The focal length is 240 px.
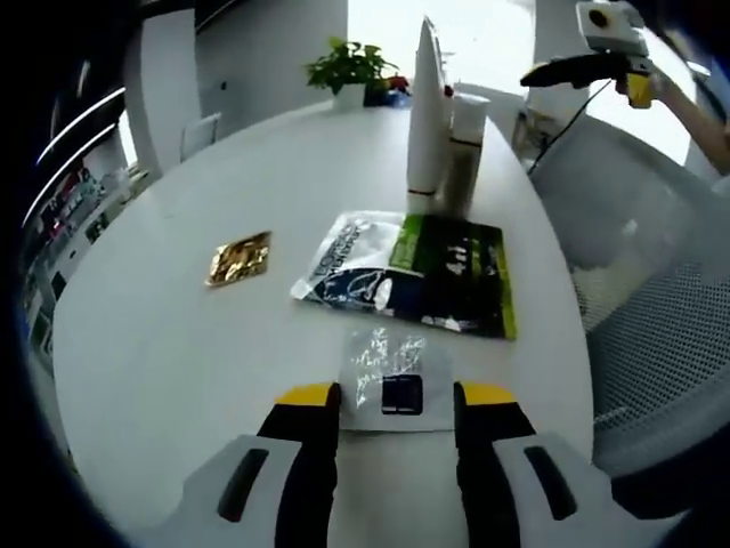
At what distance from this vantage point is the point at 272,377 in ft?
0.413

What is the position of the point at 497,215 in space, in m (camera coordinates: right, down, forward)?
(0.121, -0.073, 0.243)

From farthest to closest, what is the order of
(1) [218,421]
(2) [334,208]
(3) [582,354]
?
(2) [334,208], (3) [582,354], (1) [218,421]

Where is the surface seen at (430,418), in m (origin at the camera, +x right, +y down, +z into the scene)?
(0.022, 0.072, 0.111)

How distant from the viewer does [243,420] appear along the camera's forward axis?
0.344ft

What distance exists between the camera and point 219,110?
1.823 meters

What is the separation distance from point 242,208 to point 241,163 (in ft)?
0.843

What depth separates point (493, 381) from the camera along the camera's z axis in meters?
0.124

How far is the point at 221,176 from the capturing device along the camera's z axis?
0.375 m

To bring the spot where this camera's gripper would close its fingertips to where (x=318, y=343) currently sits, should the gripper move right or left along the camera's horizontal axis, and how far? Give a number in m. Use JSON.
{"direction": "left", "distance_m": 0.041}

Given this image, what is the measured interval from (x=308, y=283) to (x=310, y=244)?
49 mm

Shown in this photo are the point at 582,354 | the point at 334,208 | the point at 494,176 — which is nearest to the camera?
the point at 582,354

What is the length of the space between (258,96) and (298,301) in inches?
117.01

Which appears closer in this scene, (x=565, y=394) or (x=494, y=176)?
(x=565, y=394)

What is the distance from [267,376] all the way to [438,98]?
0.223 metres

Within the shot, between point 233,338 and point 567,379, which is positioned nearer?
point 567,379

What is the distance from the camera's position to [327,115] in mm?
772

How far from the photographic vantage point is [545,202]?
0.291m

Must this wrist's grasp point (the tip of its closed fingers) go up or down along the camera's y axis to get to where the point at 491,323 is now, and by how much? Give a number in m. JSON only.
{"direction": "up", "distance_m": 0.022}

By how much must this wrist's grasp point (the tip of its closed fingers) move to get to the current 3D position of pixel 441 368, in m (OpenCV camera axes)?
(0.033, 0.000, 0.007)

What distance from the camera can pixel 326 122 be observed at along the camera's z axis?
64.6 centimetres

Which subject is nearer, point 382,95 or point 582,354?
point 582,354

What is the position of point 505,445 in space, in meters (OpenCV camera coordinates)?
(0.034, 0.048, 0.052)

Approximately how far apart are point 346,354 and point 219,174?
1.663 ft

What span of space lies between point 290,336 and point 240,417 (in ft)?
0.211

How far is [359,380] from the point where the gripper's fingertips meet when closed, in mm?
16

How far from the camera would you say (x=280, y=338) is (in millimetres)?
145
